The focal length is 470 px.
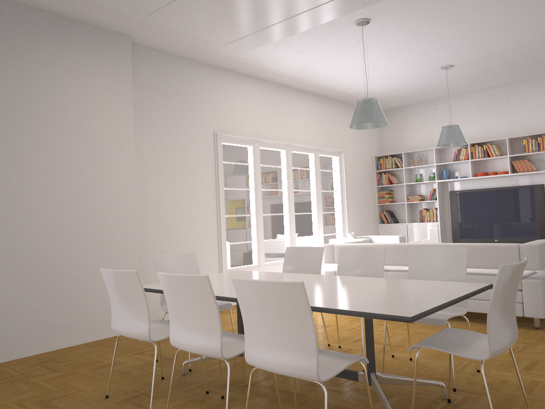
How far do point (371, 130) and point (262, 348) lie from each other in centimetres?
841

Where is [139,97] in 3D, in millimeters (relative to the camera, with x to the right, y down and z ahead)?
(-1671, -1220, 5914)

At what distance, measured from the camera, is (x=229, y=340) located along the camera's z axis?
2.95 meters

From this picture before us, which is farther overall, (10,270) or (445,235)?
(445,235)

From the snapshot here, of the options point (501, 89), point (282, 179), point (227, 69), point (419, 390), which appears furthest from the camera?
point (501, 89)

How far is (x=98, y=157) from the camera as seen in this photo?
525cm

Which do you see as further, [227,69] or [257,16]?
[227,69]

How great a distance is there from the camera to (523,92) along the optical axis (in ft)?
28.1

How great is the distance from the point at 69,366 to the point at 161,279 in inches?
79.1

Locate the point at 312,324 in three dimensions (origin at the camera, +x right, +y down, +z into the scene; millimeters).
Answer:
(183, 596, 2172)

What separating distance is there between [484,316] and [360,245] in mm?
1616

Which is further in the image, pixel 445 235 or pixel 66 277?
pixel 445 235

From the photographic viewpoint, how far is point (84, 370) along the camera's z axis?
4.04 metres

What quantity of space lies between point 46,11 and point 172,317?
12.4 ft

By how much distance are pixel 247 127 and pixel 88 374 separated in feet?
14.4

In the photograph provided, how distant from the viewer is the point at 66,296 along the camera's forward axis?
4886 mm

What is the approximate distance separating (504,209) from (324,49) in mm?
4710

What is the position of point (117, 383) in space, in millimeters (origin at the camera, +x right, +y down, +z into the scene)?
(-1202, 1464, 3655)

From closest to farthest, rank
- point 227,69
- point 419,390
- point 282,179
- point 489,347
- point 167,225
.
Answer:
point 489,347 < point 419,390 < point 167,225 < point 227,69 < point 282,179

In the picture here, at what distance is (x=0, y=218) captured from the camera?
4.47 metres

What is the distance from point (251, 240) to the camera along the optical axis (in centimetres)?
729

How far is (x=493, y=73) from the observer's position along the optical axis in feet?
26.2

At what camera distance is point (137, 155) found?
583 centimetres
